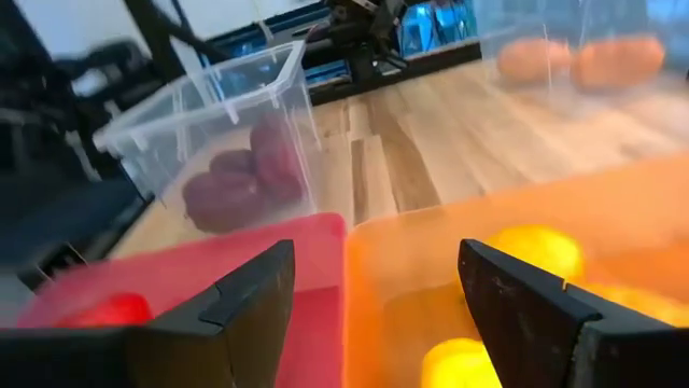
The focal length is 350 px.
The picture puts the spot at pixel <422, 261> at a depth of 10in.
The picture puts the spot at pixel <599, 111> at a depth of 16in.
The picture puts the spot at pixel <285, 72> at a depth of 13in.
